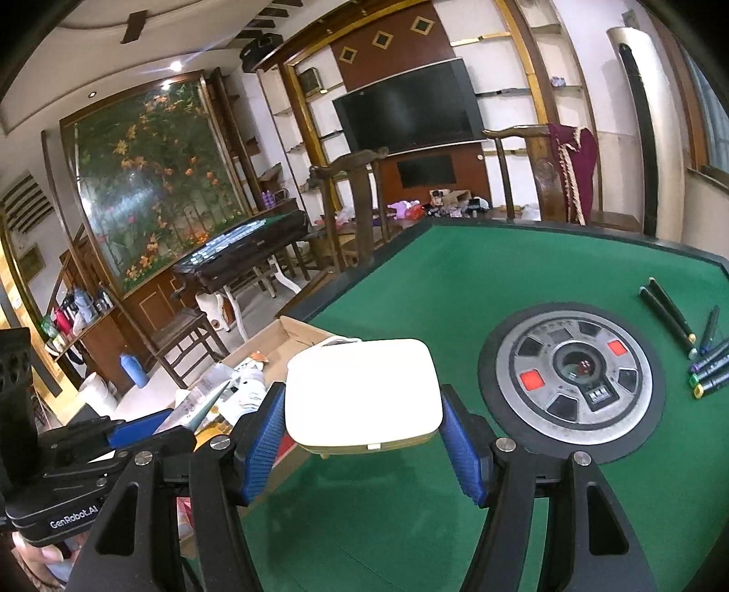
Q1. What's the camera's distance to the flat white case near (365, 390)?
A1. 10.6 centimetres

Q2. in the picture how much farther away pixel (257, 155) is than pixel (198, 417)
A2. 285.9 centimetres

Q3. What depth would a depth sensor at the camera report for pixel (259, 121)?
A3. 271.3 centimetres

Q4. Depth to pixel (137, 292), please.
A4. 213.0 centimetres

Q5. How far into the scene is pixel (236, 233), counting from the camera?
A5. 181.5 centimetres

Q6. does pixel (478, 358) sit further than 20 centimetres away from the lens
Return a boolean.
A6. true

